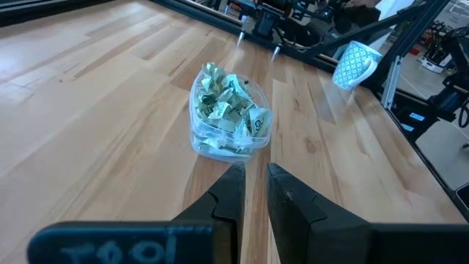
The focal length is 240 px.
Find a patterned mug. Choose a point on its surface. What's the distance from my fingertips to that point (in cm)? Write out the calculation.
Where the fingertips would meet: at (258, 175), depth ≈ 11.0 cm
Patterned mug: at (355, 62), depth ≈ 58.9 cm
Ahead = object depth - fingertip depth = 58.9 - 11.0 = 47.9 cm
Right of the fingertips ≈ 28.7 cm
Down from the fingertips ≈ -19.8 cm
Distance = √(ahead² + right² + down²) = √(47.9² + 28.7² + (-19.8)²) = 59.2 cm
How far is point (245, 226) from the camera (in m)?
0.22
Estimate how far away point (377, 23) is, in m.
0.62
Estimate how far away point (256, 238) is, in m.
0.21
